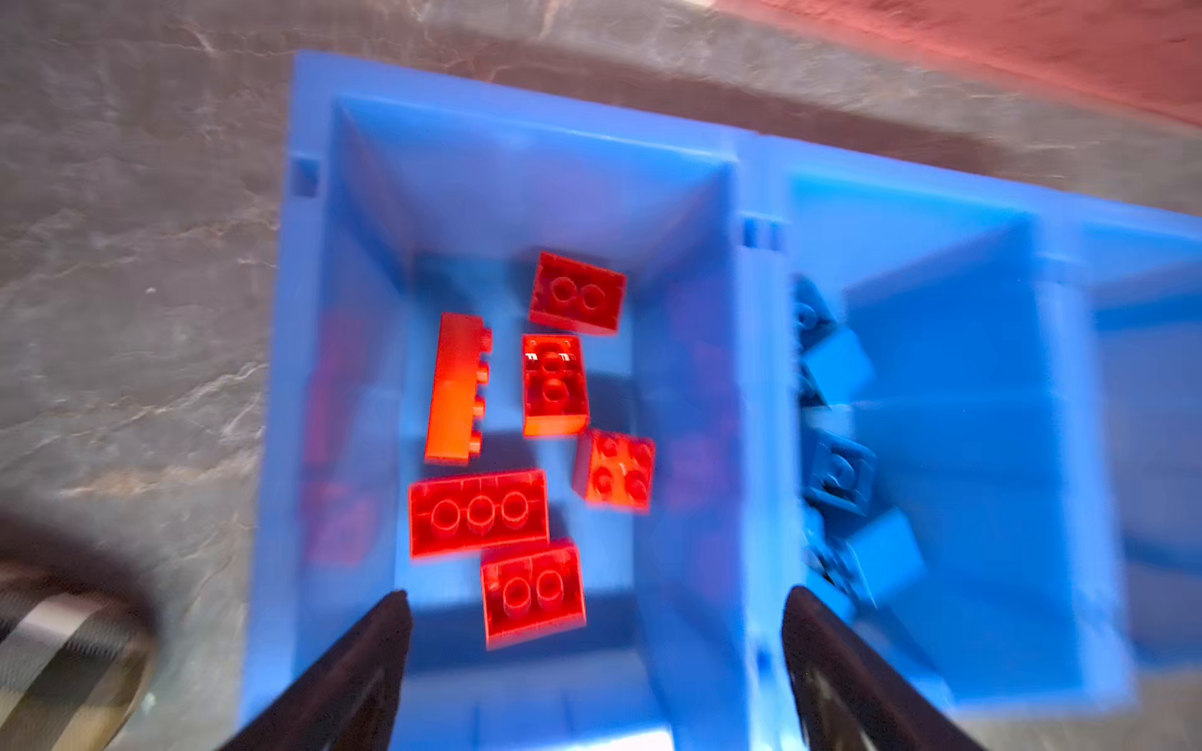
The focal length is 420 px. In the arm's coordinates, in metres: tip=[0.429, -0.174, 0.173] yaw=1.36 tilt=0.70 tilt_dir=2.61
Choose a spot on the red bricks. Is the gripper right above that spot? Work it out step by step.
Red bricks: at (478, 513)
Spot straight below the gripper: (535, 526)
Error right in the picture ~ -0.028 m
Error up in the picture ~ 0.006 m
Picture right, in the arm's axes = (cos(yaw), sin(yaw)) = (cos(1.36), sin(1.36)) = (0.209, 0.978)
Picture up, in the arm's axes = (-sin(yaw), cos(yaw)) = (-0.978, 0.209)
Move = error right * picture right + error up * picture up = -0.028 * (0.209, 0.978) + 0.006 * (-0.978, 0.209) = (-0.012, -0.026) m
Goal = tip + move = (0.429, -0.174) + (-0.012, -0.026) = (0.417, -0.200) m
Distance to move = sqrt((-0.012)**2 + (-0.026)**2) = 0.029 m
Lined up (within 0.02 m)? 0.029 >= 0.02, so no
